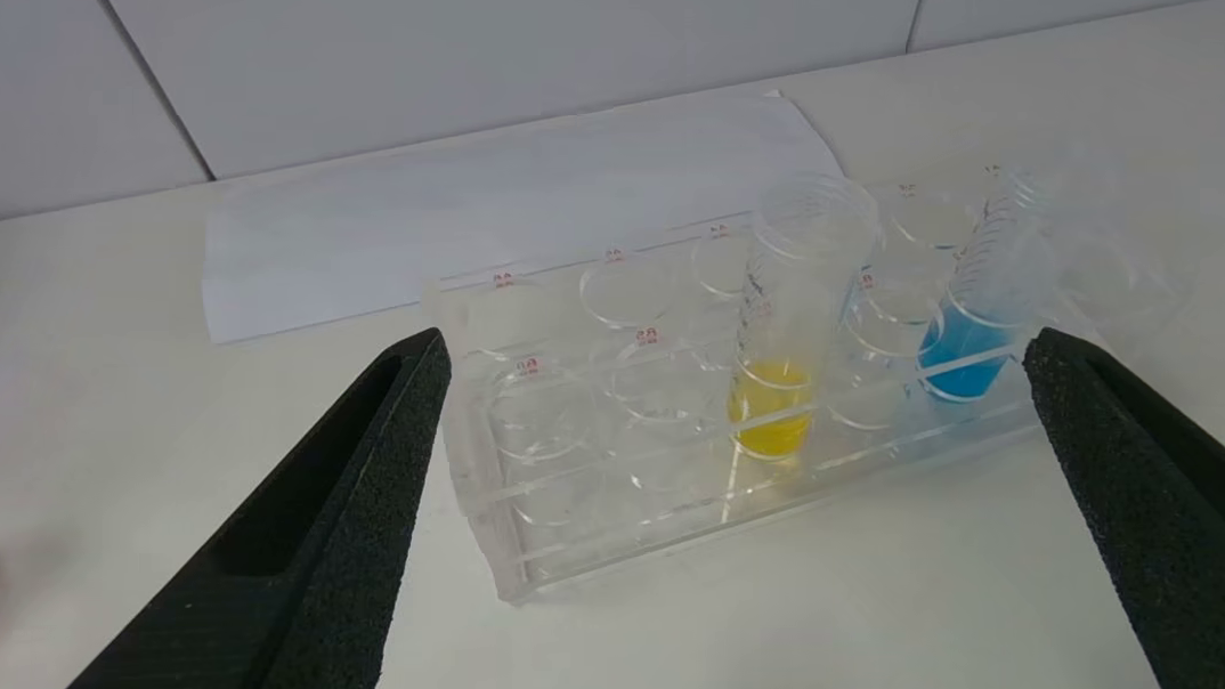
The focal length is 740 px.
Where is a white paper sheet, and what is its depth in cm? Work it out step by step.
Location: (329, 241)
Endpoints: (204, 270), (820, 138)
Size in pixels = √((820 - 204)² + (270 - 138)²) = 630 px
Real size ≈ 30.3 cm
Distance from the camera = focal length · real size / size in pixels = 740 · 30.3 / 630 = 35.6 cm
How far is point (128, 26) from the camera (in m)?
0.31
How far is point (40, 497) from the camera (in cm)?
26.4
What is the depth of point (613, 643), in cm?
24.0
